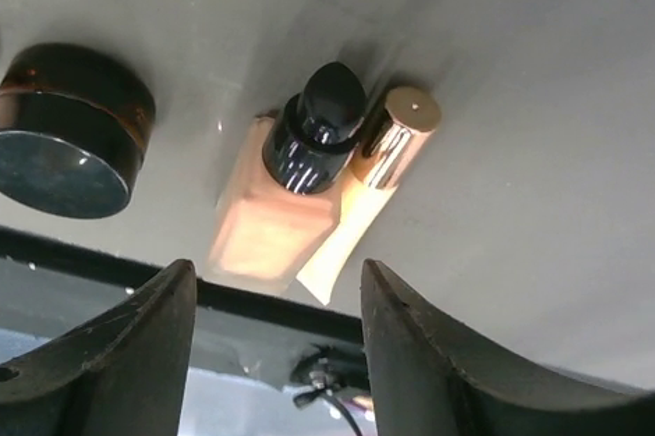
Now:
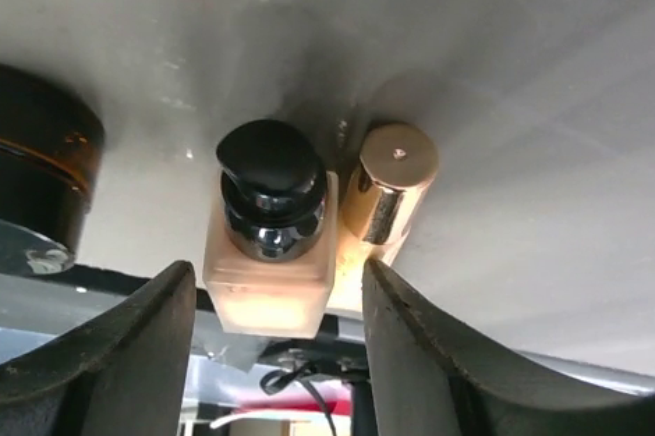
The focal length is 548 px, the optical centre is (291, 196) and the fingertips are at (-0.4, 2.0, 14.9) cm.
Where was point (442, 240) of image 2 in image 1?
[438, 213]
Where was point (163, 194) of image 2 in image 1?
[199, 169]
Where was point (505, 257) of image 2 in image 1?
[499, 230]
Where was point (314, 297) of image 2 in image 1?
[322, 230]
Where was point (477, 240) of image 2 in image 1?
[470, 210]
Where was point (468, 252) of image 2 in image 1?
[465, 226]
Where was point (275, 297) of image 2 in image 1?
[292, 228]
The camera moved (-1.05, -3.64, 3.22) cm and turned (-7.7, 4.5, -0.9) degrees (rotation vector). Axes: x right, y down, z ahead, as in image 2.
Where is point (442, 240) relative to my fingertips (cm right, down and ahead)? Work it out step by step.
Same point in image 1: (438, 213)
Lens distortion: small
Corrected for the turn = (438, 213) rotated by (7.7, -4.5, 0.9) degrees = (394, 141)
Shift in y = 141 - 240 = -99 px
Pixels from centre = 141 - 196 = -55 px
Depth = (focal length * move down - pixels from centre * move ahead) / shift = (548 * (-3.64) - (-55) * 3.22) / (-99) = (-1994.72 - (-177.1)) / (-99) = -1817.62 / (-99) = 18.4 cm
Right of the camera = (x - centre x) * depth / focal length = (442 - 291) * 18.4 / 548 = 5.1 cm
Down from the camera = (y - centre y) * depth / focal length = (240 - 196) * 18.4 / 548 = 1.5 cm
Offset = (right, down, depth) - fingertips = (5.1, 1.5, 18.4) - (-0.4, 2.0, 14.9) = (5.5, -0.5, 3.5) cm
Between the fingers? no
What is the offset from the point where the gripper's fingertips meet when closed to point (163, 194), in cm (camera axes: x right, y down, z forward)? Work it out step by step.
Same point in image 1: (199, 169)
Lens distortion: small
Corrected for the turn = (199, 169) rotated by (7.7, -4.5, 0.9) degrees = (153, 91)
Shift in y = 91 - 194 = -103 px
Pixels from centre = 91 - 196 = -105 px
Depth = (focal length * move down - pixels from centre * move ahead) / shift = (548 * (-3.64) - (-105) * 3.22) / (-103) = (-1994.72 - (-338.1)) / (-103) = -1656.62 / (-103) = 16.1 cm
Right of the camera = (x - centre x) * depth / focal length = (163 - 291) * 16.1 / 548 = -3.8 cm
Down from the camera = (y - centre y) * depth / focal length = (194 - 196) * 16.1 / 548 = -0.1 cm
Offset = (right, down, depth) - fingertips = (-3.8, -0.1, 16.1) - (-0.4, 2.0, 14.9) = (-3.4, -2.1, 1.2) cm
Between the fingers? no
